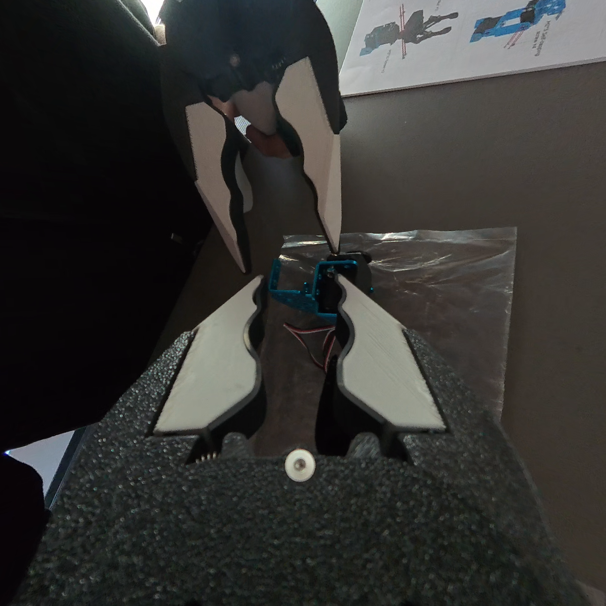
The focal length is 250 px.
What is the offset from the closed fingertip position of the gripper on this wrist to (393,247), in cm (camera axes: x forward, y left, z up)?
(4.4, -7.1, 2.8)

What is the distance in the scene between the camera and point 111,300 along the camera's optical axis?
0.788 ft

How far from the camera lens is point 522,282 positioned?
15.7cm

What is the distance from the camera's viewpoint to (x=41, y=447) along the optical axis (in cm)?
167.2

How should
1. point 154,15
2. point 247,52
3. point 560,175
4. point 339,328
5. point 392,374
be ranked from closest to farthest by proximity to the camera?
1. point 392,374
2. point 339,328
3. point 247,52
4. point 560,175
5. point 154,15

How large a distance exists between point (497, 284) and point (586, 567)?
146 mm

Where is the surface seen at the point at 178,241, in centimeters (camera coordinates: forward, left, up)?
(27.4, 13.4, 6.6)

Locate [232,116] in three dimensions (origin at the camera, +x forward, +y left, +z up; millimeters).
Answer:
(181, 50, 133)

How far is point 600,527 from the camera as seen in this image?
0.407ft

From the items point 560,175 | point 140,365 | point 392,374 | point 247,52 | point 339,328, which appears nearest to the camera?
point 392,374

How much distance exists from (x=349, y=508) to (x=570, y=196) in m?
0.214

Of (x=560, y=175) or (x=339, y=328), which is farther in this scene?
(x=560, y=175)

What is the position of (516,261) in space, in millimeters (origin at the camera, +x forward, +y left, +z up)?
(160, -135, 26)

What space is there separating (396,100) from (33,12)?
0.251 meters

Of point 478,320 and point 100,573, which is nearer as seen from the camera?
point 100,573

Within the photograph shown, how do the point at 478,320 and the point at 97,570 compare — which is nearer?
the point at 97,570

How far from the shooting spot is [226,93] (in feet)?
0.500

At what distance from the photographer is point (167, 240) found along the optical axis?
26.6cm

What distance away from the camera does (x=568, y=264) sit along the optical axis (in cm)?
14.8

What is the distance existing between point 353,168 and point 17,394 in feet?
1.076

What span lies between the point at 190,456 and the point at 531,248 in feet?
0.678

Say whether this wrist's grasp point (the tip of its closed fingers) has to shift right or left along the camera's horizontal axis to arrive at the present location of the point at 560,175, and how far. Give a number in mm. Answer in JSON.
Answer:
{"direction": "right", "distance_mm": 161}

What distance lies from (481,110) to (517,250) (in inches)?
4.39

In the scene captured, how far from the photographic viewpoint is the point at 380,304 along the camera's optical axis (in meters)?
0.192

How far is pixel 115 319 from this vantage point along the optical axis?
0.816 ft

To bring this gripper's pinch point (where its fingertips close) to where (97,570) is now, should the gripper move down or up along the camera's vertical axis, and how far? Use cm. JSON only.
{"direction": "down", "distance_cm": 5.6}

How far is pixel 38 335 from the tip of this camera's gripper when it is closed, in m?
0.215
